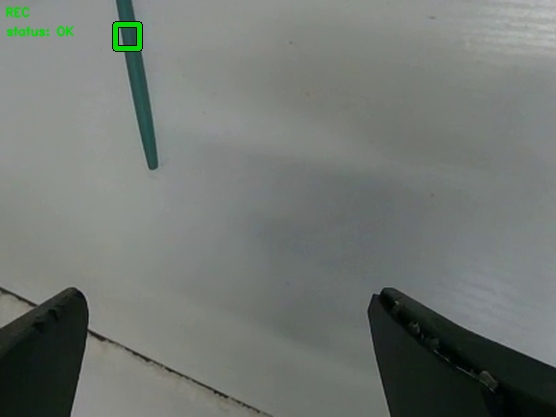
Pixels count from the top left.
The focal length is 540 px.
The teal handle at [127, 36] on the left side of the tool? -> Yes.
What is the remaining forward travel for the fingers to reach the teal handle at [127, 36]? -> 176 mm.
